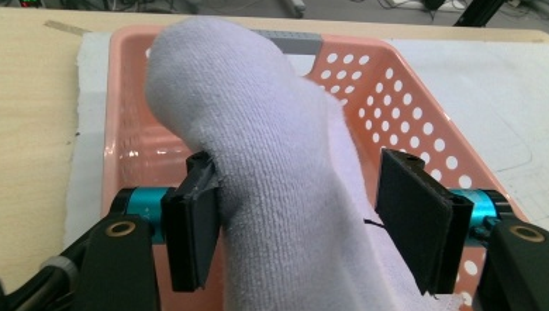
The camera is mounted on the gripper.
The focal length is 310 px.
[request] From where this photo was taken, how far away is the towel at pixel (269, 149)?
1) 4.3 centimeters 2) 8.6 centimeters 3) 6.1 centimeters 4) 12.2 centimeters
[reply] 2
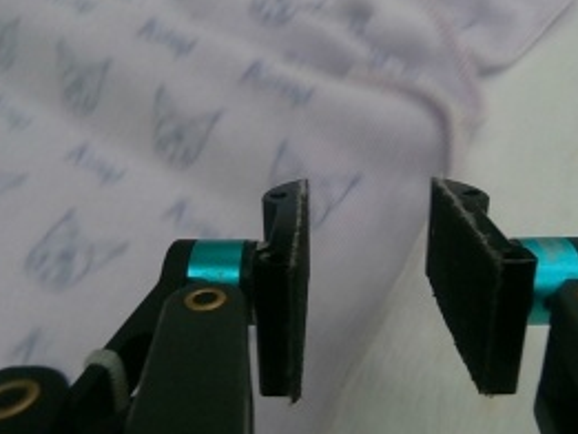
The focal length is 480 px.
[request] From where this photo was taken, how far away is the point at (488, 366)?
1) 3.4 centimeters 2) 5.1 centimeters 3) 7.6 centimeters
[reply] 3
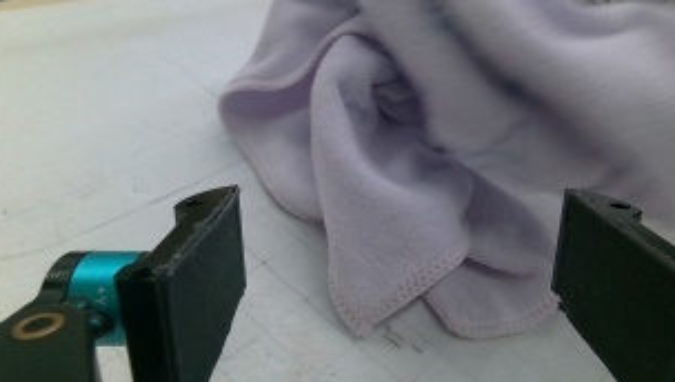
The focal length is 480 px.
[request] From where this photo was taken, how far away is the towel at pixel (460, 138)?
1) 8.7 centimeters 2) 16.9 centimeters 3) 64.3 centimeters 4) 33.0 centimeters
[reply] 2
